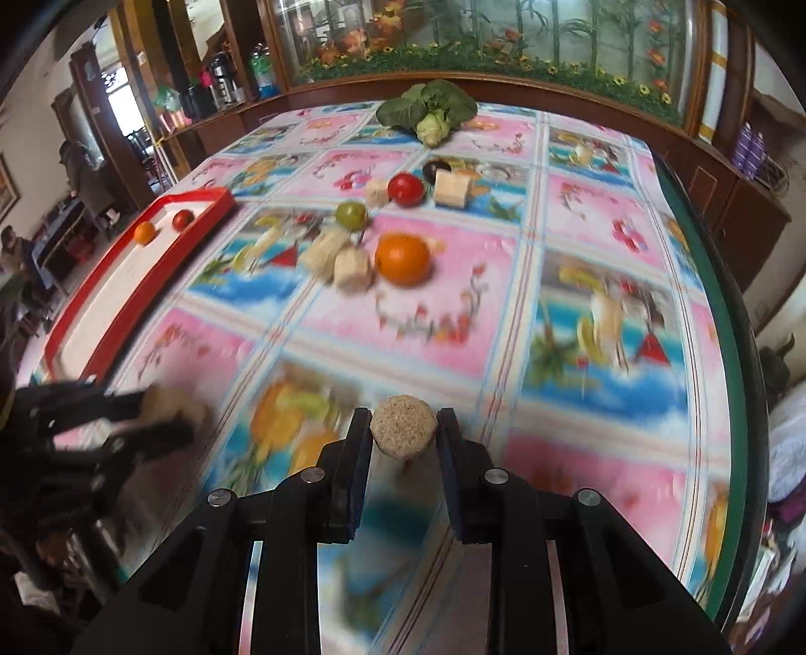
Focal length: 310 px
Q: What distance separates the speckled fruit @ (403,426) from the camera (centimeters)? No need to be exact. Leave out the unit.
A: 10
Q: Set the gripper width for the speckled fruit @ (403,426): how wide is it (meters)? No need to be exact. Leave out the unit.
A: 0.02
